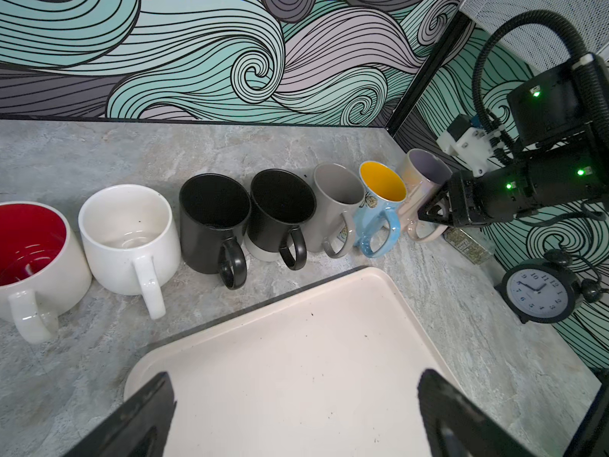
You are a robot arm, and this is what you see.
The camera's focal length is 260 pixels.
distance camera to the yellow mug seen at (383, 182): 444 mm
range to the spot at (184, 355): 272 mm
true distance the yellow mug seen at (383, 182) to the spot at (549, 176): 207 mm
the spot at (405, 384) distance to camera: 344 mm
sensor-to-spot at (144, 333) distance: 273 mm
